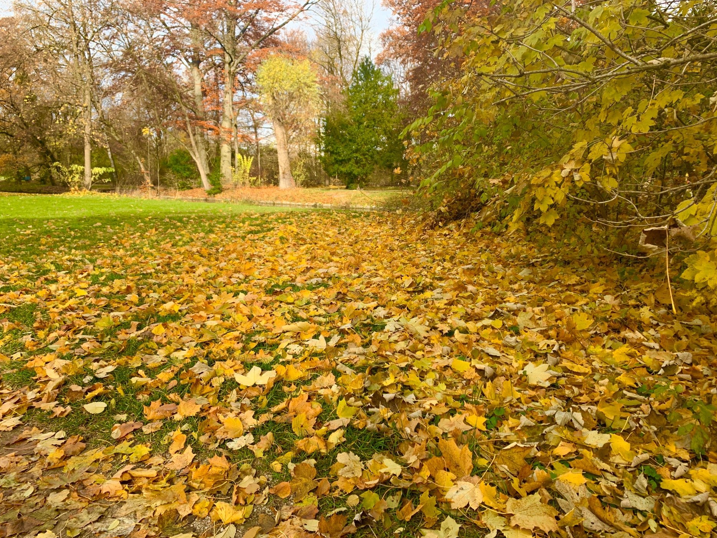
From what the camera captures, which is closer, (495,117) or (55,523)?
(55,523)

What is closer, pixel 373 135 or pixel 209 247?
pixel 209 247

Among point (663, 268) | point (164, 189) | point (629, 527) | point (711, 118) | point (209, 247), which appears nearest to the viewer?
point (629, 527)

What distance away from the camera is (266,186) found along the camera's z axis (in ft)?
71.3

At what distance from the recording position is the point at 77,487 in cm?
160

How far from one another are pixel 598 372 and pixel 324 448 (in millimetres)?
1564

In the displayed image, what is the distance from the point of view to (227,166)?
67.6 ft

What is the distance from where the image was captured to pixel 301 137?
21250mm

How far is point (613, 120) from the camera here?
2170 mm

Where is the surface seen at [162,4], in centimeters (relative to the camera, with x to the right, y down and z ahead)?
(-933, -1260, 1836)

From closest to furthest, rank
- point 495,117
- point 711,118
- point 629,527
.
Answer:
point 629,527 → point 711,118 → point 495,117

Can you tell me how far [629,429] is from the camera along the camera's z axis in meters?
1.68

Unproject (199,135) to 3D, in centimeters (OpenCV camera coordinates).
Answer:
(-936, -783, 2258)

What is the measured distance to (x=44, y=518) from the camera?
1.44m

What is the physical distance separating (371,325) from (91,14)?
22.1 m

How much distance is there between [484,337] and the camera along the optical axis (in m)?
2.55

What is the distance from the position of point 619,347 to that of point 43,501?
2977 mm

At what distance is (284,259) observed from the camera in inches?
195

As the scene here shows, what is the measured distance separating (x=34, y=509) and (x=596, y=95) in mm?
3899

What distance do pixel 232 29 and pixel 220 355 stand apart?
22.6 metres

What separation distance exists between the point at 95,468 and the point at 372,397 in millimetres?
1292

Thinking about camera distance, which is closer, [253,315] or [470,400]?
[470,400]

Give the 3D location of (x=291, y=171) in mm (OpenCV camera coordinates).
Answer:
(-3894, -5704, 22404)
